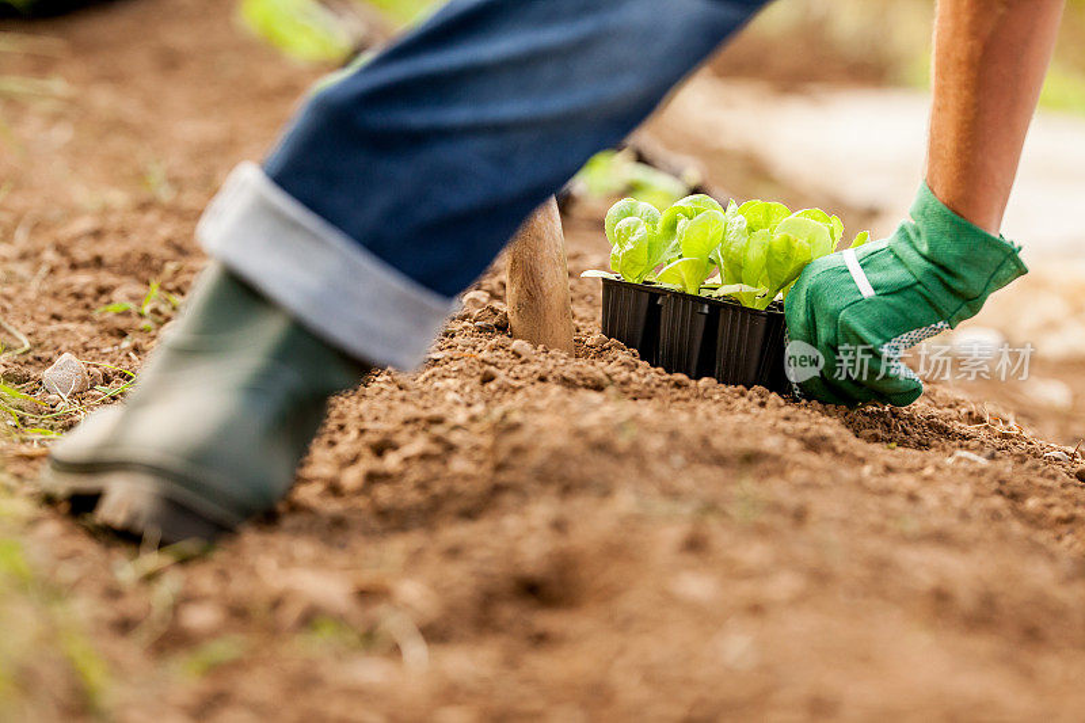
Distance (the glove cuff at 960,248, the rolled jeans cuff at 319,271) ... 22.5 inches.
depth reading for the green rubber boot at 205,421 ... 43.5 inches.
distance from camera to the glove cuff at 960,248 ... 53.3 inches.
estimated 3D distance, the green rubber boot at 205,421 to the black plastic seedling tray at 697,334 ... 19.8 inches.
